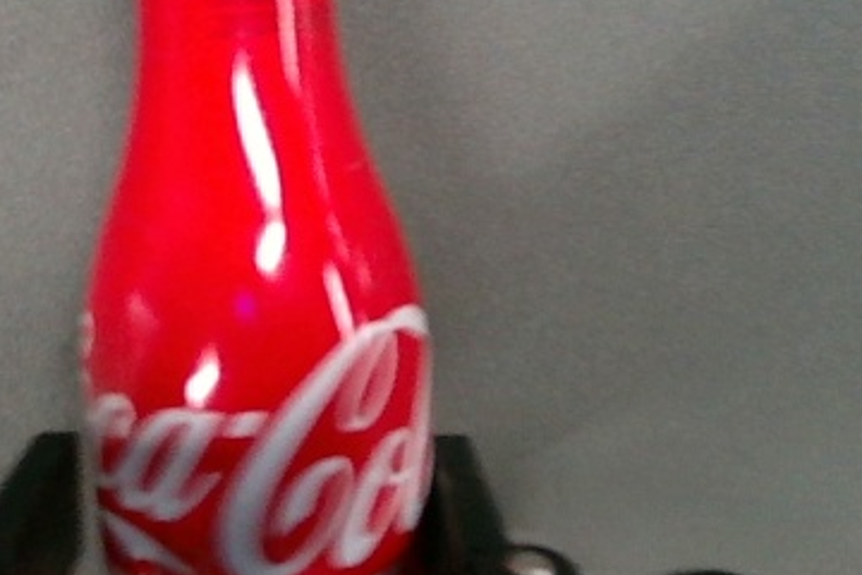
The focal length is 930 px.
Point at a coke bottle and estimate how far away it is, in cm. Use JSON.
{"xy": [255, 331], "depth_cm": 11.6}
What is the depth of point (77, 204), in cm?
16.0
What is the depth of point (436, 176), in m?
0.164
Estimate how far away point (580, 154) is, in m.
0.165
